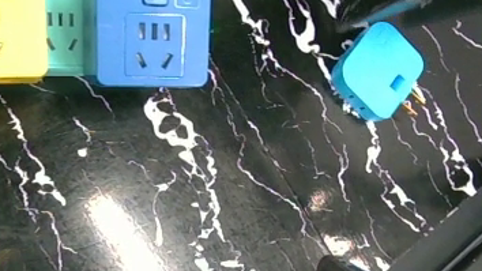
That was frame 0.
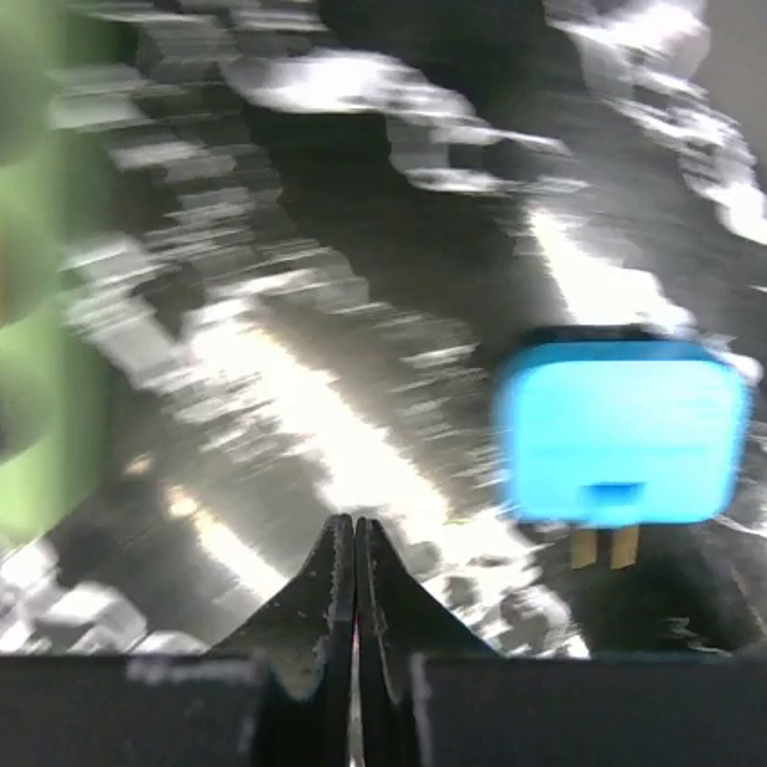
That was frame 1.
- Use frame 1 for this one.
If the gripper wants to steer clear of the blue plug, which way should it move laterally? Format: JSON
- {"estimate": "left"}
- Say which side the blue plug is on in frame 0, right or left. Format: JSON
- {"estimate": "left"}
